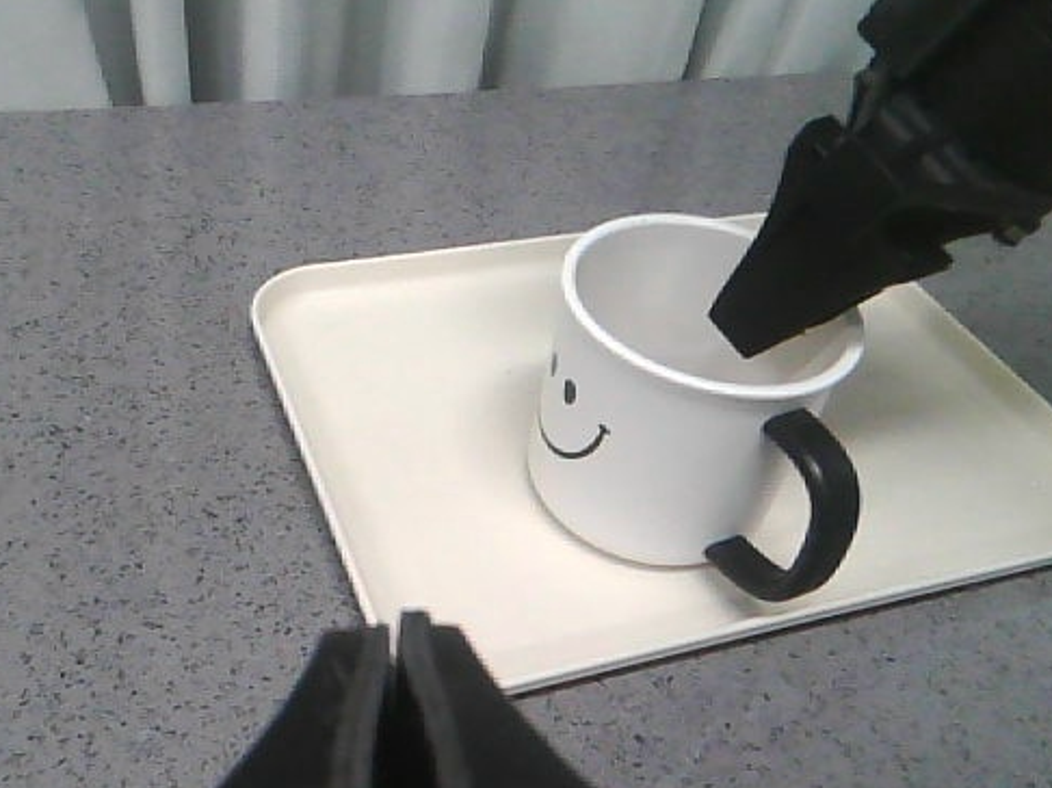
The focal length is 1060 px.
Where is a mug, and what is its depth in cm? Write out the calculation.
Position in the image: (661, 431)
Opposite edges: (546, 370), (824, 426)
Span in the image = sqrt((824 - 546)^2 + (426 - 370)^2) = 284 px
Physical span ≈ 8.6 cm
Distance from the camera = focal length * physical span / span in the image = 1060 * 8.6 / 284 = 32.1 cm
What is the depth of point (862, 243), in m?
0.29
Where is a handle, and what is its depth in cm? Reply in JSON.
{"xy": [810, 444], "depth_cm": 29.6}
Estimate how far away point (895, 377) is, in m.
0.46
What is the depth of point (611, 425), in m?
0.32
